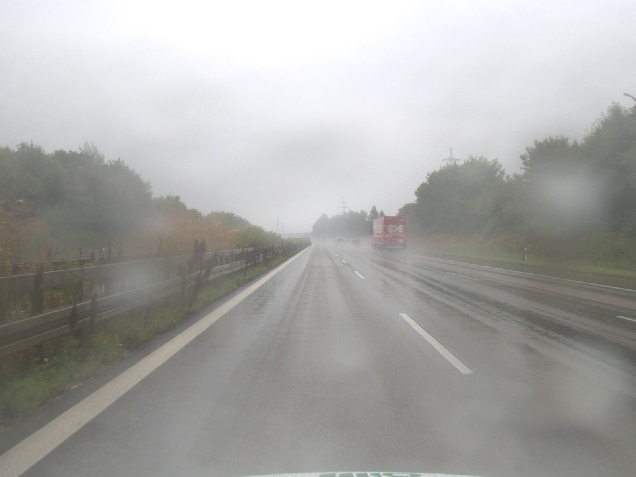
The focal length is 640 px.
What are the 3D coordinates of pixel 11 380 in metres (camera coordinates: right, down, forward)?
(-3.08, 1.36, 6.57)

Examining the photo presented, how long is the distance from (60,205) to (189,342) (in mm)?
69632

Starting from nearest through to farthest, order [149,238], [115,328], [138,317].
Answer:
1. [115,328]
2. [138,317]
3. [149,238]

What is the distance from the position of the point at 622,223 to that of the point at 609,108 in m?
10.5

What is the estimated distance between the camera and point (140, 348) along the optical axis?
913 cm

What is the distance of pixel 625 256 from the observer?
3569 centimetres

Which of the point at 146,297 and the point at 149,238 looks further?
the point at 149,238

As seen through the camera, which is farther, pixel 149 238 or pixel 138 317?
pixel 149 238

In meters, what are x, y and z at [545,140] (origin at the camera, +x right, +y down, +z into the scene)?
(21.09, -8.69, 58.98)

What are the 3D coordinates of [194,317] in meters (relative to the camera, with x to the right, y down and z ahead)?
(-2.45, 1.48, 12.81)

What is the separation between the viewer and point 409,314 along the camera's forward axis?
1294 centimetres

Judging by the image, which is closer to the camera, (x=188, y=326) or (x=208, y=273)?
(x=188, y=326)

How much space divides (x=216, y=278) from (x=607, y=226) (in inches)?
1240

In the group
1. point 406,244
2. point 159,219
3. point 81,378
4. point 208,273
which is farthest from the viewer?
point 406,244

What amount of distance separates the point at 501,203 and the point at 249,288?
57.2m

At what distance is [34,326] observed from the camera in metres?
6.68

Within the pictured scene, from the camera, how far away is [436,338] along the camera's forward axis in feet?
31.8

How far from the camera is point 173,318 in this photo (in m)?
11.5

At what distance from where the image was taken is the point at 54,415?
5706mm

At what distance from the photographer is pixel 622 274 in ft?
95.8

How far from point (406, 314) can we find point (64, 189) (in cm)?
6796

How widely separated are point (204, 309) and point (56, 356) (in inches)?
207

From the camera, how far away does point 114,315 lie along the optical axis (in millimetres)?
9690
